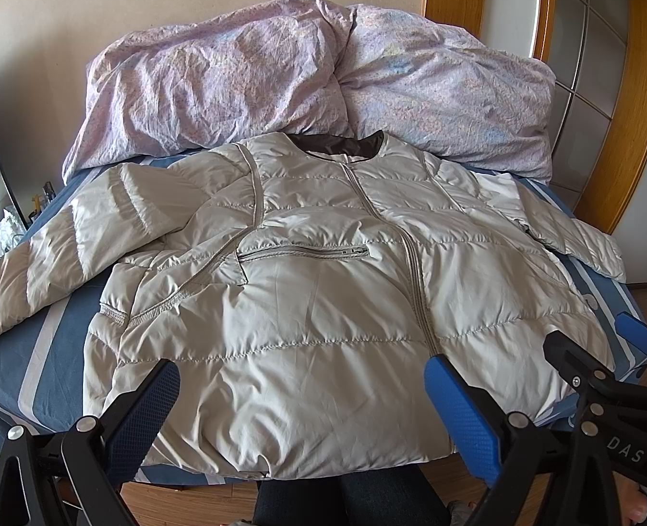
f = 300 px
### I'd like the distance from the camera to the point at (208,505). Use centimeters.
Somewhere near 54 centimeters.

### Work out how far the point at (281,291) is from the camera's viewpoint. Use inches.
Roughly 9 inches from the viewpoint.

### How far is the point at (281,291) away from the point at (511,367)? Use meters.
About 0.20 meters apart.

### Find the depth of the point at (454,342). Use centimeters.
That's 23 centimeters.

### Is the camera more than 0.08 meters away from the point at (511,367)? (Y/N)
Y

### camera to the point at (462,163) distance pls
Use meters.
That's 0.59 meters.

